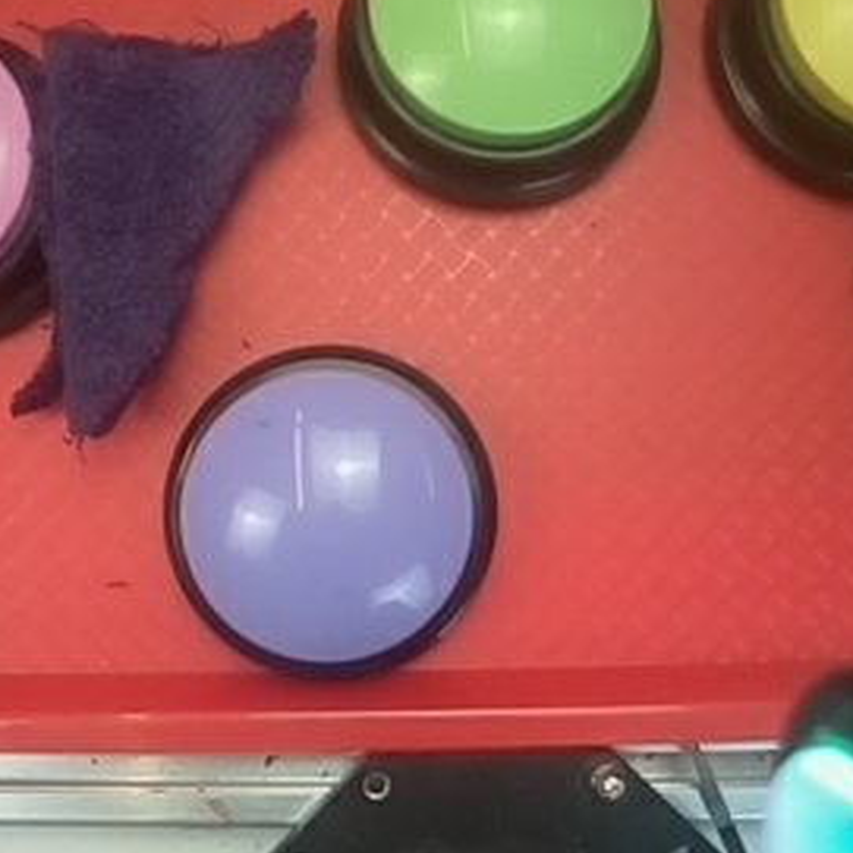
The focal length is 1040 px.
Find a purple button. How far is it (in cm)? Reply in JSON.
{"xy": [338, 511], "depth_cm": 24.7}
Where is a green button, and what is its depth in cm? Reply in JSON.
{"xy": [505, 26], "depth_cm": 25.1}
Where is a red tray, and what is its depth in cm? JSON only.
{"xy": [760, 486], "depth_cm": 28.6}
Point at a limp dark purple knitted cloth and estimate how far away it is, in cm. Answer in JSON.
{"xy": [136, 193], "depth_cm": 25.4}
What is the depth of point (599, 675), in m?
0.281
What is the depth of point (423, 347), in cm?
28.6
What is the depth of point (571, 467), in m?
0.286
